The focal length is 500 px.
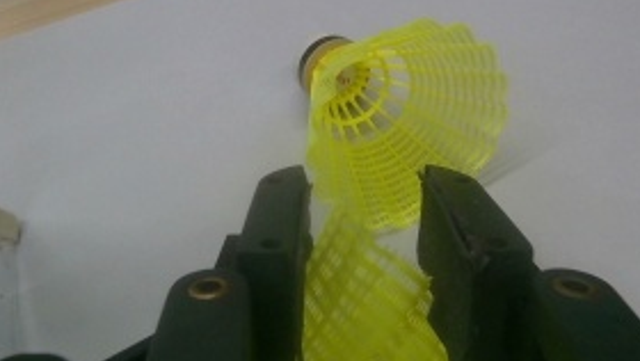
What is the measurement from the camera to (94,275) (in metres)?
0.16

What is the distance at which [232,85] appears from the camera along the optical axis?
215 millimetres

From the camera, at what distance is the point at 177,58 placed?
232 mm

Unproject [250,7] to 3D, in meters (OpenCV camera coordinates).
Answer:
(-0.036, -0.088, 0.252)

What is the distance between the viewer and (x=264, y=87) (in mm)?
212

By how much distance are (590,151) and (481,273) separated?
0.13m

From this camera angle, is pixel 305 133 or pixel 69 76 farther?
pixel 69 76

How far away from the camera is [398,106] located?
0.583 ft

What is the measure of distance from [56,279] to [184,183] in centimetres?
5.3

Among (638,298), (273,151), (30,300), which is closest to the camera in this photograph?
(638,298)

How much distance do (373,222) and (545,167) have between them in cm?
6.3

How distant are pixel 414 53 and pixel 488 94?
2.6 cm

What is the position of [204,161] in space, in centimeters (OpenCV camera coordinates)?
(-4.4, -0.7, 19.0)

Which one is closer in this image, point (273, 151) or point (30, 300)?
point (30, 300)

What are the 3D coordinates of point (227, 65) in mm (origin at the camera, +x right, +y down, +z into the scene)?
(-42, -52, 225)

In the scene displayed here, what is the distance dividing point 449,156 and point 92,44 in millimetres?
187

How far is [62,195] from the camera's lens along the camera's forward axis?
0.611ft

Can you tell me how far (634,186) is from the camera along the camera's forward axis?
160mm

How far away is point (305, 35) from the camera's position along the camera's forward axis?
232mm

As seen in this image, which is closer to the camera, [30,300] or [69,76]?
[30,300]

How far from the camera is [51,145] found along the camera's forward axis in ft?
0.67

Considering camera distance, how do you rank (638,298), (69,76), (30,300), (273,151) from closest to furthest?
(638,298) < (30,300) < (273,151) < (69,76)
